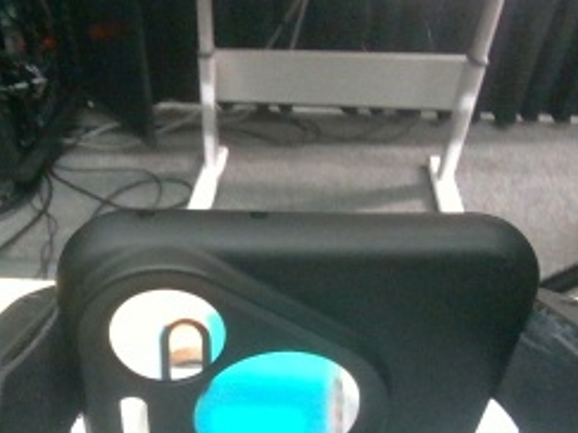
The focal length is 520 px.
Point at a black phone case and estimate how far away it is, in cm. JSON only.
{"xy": [293, 393], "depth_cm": 8.4}
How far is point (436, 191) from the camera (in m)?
1.596
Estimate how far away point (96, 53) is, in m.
1.694
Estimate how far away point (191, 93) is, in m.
2.027
